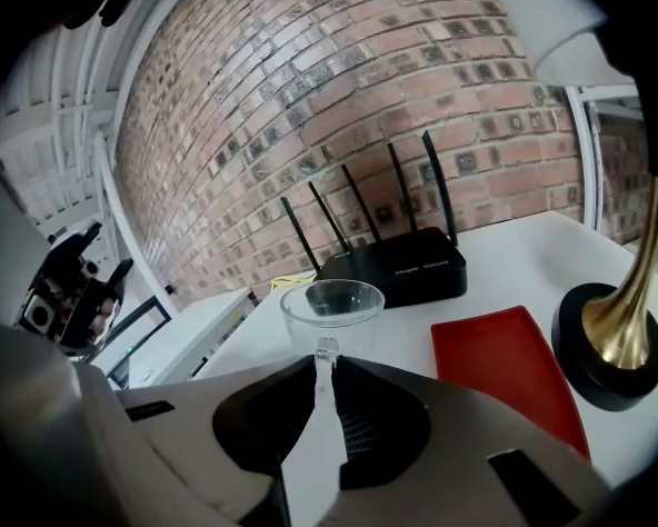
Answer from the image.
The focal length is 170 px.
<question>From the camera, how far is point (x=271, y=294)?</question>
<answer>0.506 m</answer>
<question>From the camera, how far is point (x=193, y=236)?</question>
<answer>0.704 m</answer>
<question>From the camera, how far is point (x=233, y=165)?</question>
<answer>0.458 m</answer>
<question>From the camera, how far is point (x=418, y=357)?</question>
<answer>0.153 m</answer>
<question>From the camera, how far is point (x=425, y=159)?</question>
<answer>0.304 m</answer>
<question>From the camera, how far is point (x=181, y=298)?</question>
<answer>1.226 m</answer>
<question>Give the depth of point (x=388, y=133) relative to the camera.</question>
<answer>0.304 m</answer>
